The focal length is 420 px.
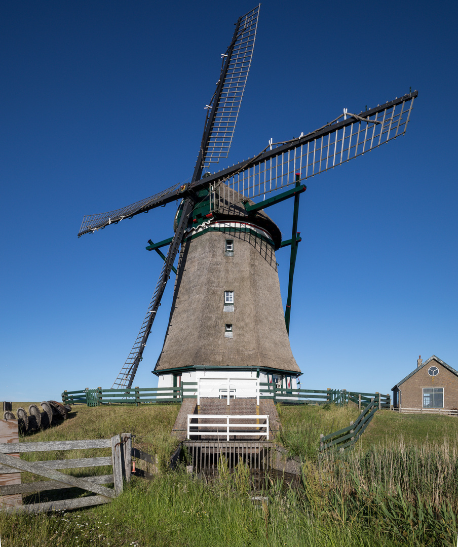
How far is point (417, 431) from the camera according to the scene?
16469 mm

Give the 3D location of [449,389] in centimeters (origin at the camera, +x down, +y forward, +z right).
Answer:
(848, 3041, 1609)

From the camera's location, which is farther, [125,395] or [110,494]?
[125,395]

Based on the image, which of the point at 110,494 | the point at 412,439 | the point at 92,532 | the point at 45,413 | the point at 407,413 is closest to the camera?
the point at 92,532

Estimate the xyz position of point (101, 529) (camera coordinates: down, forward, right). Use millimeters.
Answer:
(3775, 6145, -1886)

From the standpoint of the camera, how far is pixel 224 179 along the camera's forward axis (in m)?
21.0

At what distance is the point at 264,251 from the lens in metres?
21.8

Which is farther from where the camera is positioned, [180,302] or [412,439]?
[180,302]

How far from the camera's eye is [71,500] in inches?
268

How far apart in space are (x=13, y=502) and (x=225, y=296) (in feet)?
46.5

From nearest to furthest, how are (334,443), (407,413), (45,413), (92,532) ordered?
(92,532) < (334,443) < (45,413) < (407,413)

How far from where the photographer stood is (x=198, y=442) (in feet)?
45.0

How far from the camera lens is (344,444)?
13.8 metres

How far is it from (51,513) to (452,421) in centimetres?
1790

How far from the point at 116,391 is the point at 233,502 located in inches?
574

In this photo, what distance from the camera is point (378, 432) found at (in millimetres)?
16438

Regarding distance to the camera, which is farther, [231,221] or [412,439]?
[231,221]

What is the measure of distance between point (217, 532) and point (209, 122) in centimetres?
2151

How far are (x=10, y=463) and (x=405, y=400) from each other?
31.3m

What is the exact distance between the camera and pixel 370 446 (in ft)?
44.1

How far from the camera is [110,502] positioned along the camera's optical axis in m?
7.17

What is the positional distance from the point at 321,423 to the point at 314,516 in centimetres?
980

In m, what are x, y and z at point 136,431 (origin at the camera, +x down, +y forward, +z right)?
(5.98, 15.79, -3.52)
